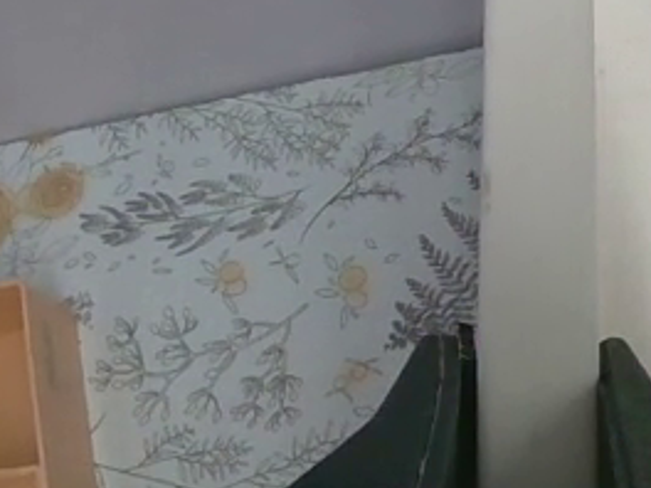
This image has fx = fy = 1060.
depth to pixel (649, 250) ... 154mm
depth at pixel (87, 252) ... 532mm
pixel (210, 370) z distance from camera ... 488mm
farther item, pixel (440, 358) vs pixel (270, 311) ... pixel (270, 311)
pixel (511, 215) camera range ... 124mm
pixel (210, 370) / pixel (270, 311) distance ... 36mm
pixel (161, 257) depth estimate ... 519mm
